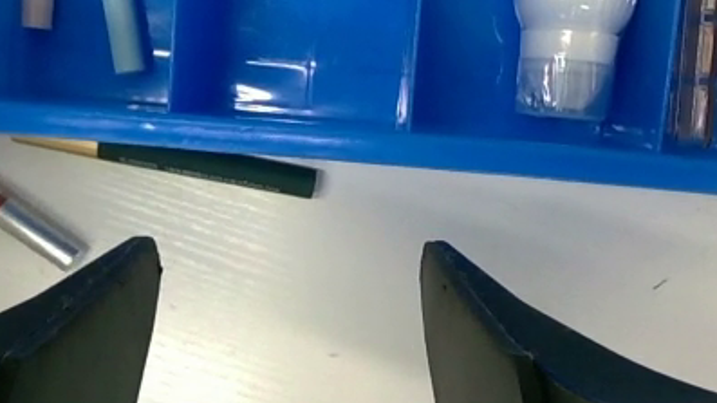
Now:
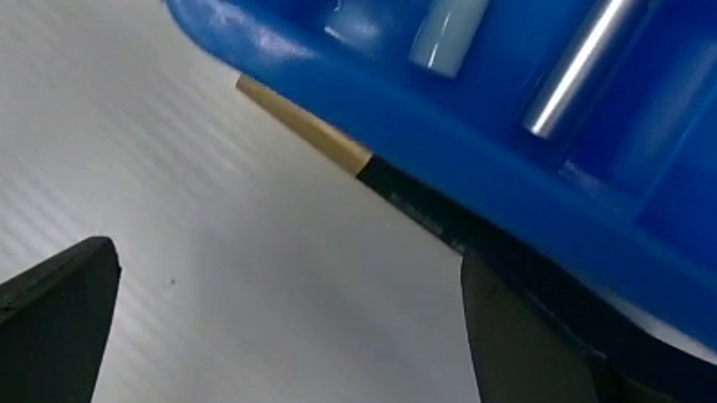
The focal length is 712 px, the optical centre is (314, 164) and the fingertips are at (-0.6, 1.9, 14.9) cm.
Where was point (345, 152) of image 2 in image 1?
[85, 146]
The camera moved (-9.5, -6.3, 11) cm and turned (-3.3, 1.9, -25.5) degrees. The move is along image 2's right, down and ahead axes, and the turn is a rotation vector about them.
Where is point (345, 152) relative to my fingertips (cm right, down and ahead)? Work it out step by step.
Match in image 1: (85, 146)
Lens distortion: small
Without the rotation = (85, 146) rotated by (3.3, -1.9, 25.5) degrees = (97, 2)
Parallax in x = 97 - 345 = -248 px
Pixels from centre = 97 - 314 = -217 px
Depth = (focal length × move right - pixels from centre × move ahead) / parallax = (712 × (-9.5) - (-217) × 11) / (-248) = (-6764 - (-2387)) / (-248) = -4377 / (-248) = 17.6 cm
Right of the camera = (x - centre x) × depth / focal length = (345 - 314) × 17.6 / 712 = 0.8 cm
Down from the camera = (y - centre y) × depth / focal length = (152 - 164) × 17.6 / 712 = -0.3 cm
From the fingertips = (right, down, depth) - fingertips = (0.8, -0.3, 17.6) - (-0.6, 1.9, 14.9) = (1.4, -2.2, 2.7) cm
Would the fingertips close on that exact spot? no
